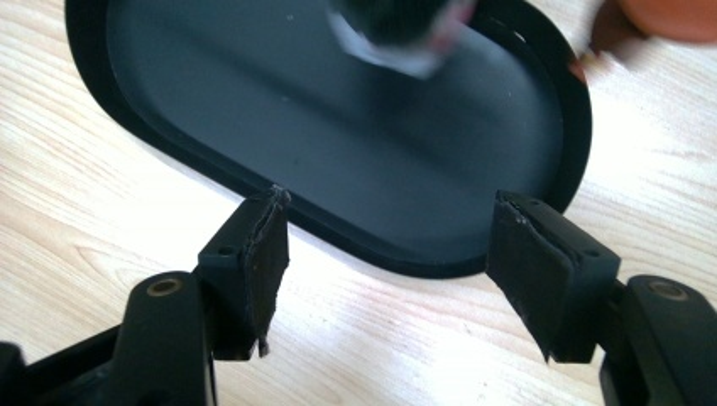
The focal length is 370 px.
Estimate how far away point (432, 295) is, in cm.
22.2
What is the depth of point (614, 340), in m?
0.066
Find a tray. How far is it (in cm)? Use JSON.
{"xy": [225, 78], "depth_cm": 22.4}
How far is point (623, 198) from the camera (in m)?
0.208
